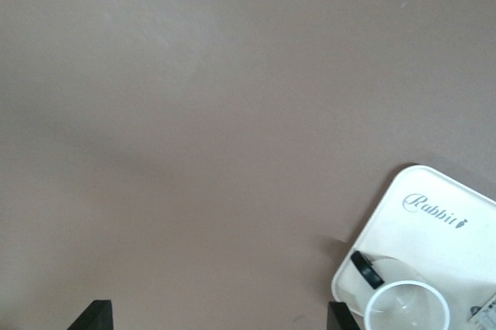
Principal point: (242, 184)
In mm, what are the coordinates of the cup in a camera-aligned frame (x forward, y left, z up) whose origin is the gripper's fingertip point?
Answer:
(327, -231, -110)
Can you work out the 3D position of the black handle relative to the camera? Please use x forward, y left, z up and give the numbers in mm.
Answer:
(438, -147, -98)
